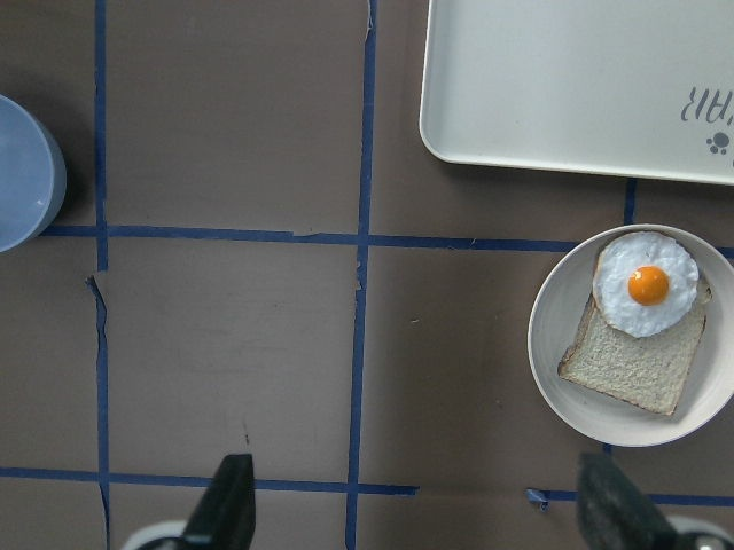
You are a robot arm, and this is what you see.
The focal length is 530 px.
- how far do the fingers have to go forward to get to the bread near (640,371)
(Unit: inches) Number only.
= 12.3
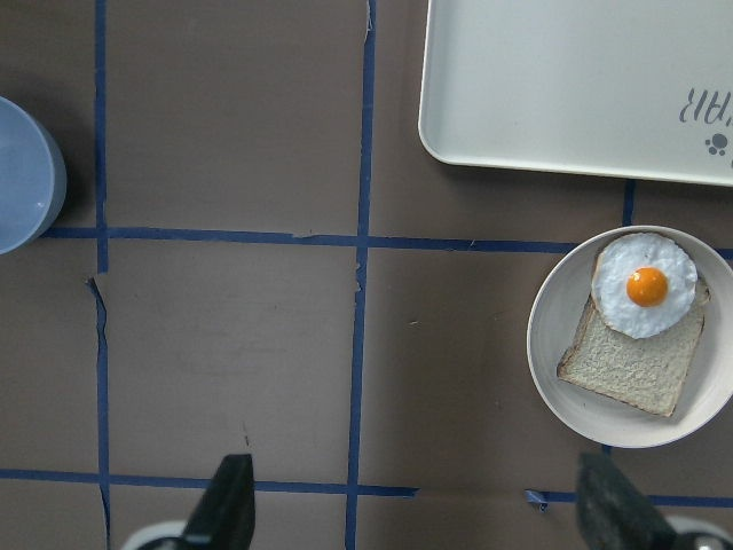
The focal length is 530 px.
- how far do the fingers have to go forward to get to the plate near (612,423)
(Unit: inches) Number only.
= 12.5
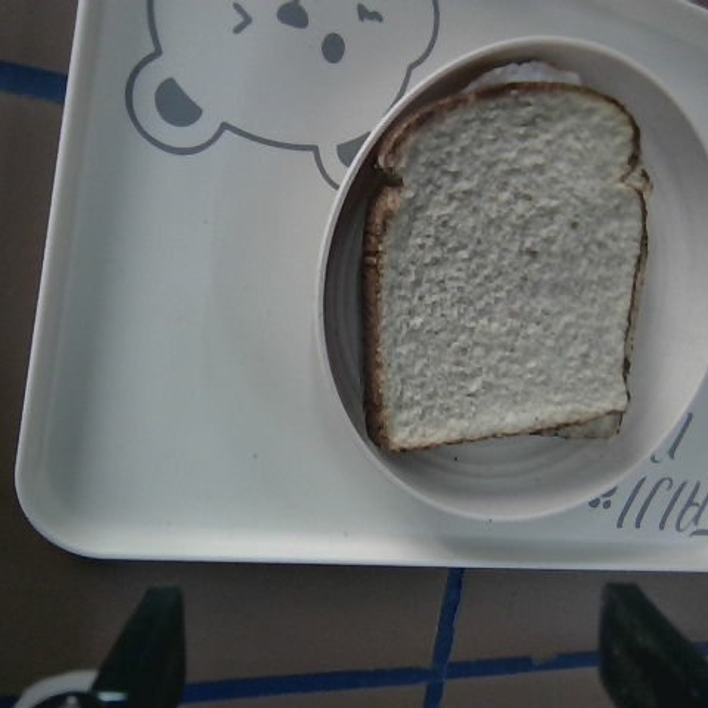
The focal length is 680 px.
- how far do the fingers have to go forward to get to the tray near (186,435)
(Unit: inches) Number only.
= 4.2
